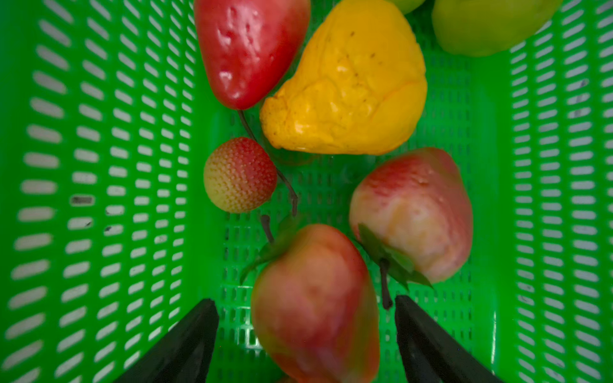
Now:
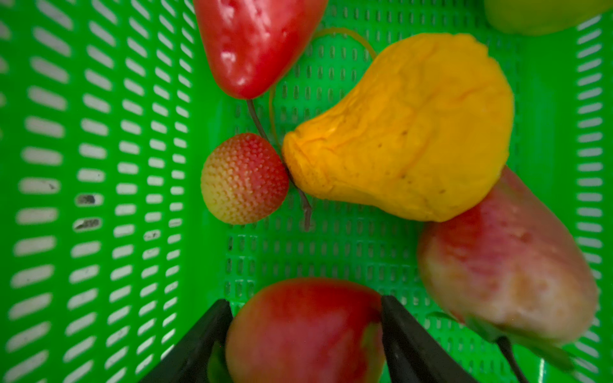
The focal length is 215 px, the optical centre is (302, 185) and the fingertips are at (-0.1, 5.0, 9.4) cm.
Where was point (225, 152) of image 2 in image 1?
[223, 151]
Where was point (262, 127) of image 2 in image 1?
[253, 133]
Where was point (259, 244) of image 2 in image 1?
[252, 234]
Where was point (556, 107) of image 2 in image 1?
[497, 113]
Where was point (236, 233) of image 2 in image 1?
[232, 225]
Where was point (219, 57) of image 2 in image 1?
[217, 76]
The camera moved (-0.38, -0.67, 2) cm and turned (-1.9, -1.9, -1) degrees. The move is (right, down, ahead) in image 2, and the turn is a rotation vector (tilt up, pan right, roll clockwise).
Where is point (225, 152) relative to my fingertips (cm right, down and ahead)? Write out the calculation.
Same point in image 1: (223, 151)
Lens distortion: small
Corrected for the turn = (223, 151) rotated by (1.9, 1.9, 1) degrees = (231, 143)
Shift in y = 143 - 152 = -9 px, too small to triangulate
Depth ~ 9.2 cm
Right of the camera = (x - centre x) * depth / focal length = (225 - 302) * 9.2 / 215 = -3.3 cm
Down from the camera = (y - centre y) * depth / focal length = (152 - 185) * 9.2 / 215 = -1.4 cm
From the fingertips = (right, down, depth) - fingertips = (-3.3, -1.4, 9.2) - (-0.1, 5.0, 9.4) = (-3.2, -6.4, -0.2) cm
Between the fingers? no
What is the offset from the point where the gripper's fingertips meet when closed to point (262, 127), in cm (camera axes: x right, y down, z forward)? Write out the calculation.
Same point in image 1: (253, 133)
Lens distortion: small
Corrected for the turn = (253, 133) rotated by (1.9, 1.9, 1) degrees = (261, 125)
Shift in y = 125 - 127 = -2 px, too small to triangulate
Depth ~ 12.2 cm
Right of the camera ~ -2.3 cm
Down from the camera ~ -3.1 cm
From the fingertips = (right, down, depth) - fingertips = (-2.3, -3.1, 12.2) - (-0.1, 5.0, 9.4) = (-2.2, -8.1, 2.8) cm
Between the fingers? no
